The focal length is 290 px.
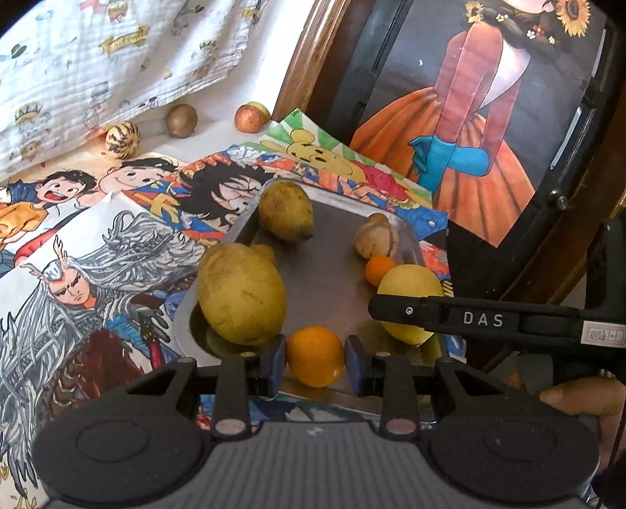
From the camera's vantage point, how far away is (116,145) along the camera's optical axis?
280mm

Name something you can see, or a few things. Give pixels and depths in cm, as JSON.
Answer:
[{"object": "steel tray", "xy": [324, 274], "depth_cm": 26.8}, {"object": "orange", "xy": [315, 355], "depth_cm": 13.7}, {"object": "striped beige melon", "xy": [376, 237], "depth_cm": 29.0}, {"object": "large yellow lemon", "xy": [407, 286], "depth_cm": 20.8}, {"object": "framed painting", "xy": [469, 118], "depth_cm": 66.6}]

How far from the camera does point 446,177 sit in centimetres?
78.7

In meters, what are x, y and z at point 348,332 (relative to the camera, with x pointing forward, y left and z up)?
(0.223, -0.026, -0.047)

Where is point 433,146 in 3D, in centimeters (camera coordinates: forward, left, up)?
(75.0, -35.0, 36.9)

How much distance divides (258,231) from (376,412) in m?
0.198

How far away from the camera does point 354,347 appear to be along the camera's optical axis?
0.124 m

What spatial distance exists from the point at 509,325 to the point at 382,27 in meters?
0.873

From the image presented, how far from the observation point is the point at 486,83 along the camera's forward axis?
591mm

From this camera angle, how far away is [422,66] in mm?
628

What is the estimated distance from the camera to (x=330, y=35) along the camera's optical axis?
0.489 metres

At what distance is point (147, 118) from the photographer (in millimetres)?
353

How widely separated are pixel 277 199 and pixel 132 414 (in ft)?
0.767

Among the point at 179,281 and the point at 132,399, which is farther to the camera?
the point at 179,281

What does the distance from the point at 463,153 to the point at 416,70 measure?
281 millimetres

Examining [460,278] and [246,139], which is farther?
[460,278]

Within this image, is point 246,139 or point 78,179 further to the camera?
point 246,139

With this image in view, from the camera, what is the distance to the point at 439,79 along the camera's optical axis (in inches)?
24.92
